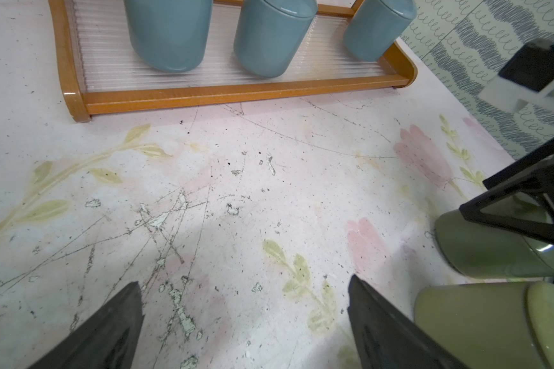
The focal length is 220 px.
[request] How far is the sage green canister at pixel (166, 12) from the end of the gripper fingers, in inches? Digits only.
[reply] 7.8
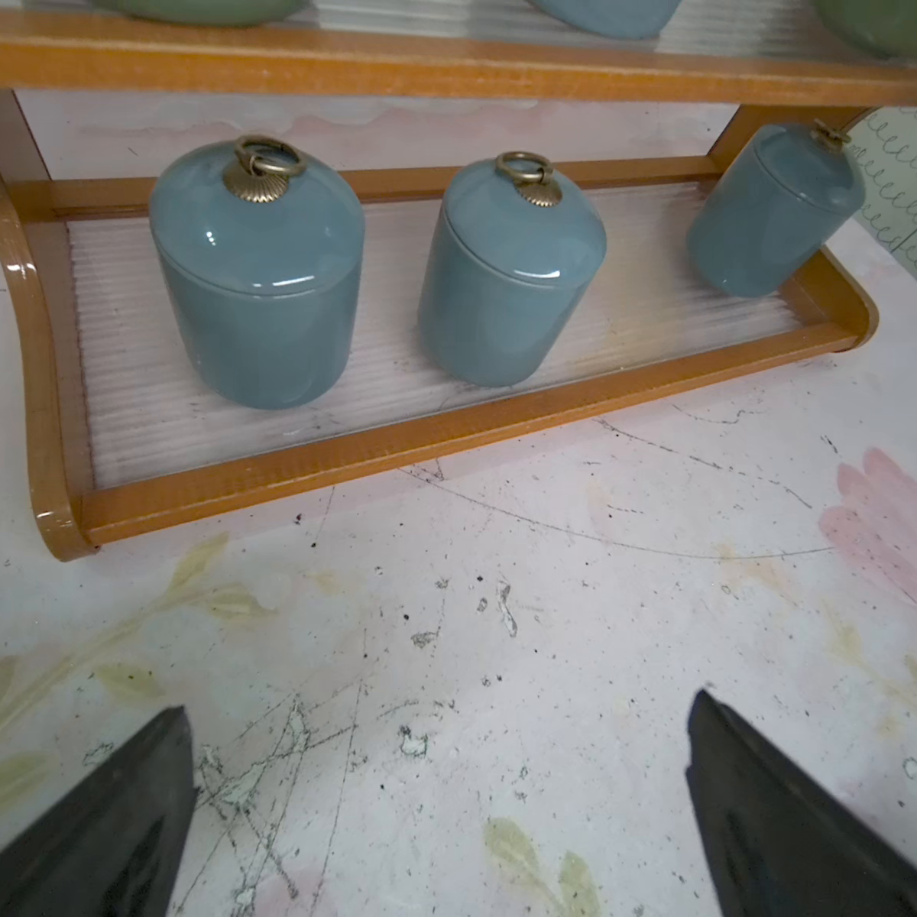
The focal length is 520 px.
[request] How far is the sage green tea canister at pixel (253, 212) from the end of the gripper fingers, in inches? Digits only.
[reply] 6.3
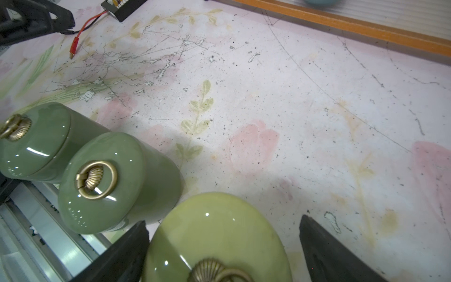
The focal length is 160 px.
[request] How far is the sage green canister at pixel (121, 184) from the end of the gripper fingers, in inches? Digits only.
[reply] 3.0
